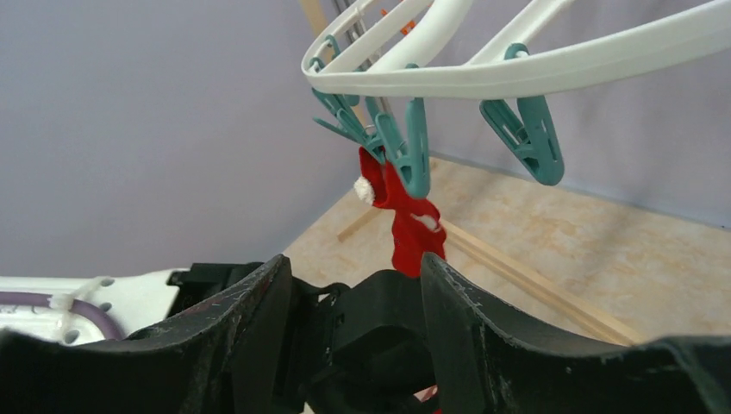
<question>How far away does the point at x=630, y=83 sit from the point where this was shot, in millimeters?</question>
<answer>502 mm, roughly.</answer>
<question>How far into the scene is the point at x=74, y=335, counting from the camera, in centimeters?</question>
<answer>Around 19.3 cm.</answer>
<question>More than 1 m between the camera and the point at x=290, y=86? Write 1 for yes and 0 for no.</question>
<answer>0</answer>
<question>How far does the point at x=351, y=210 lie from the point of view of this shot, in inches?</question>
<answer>About 32.7 in from the camera.</answer>
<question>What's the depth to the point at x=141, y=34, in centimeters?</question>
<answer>Maybe 58.0 cm.</answer>
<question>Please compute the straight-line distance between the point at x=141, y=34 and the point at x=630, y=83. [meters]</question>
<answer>They're about 0.725 m apart.</answer>
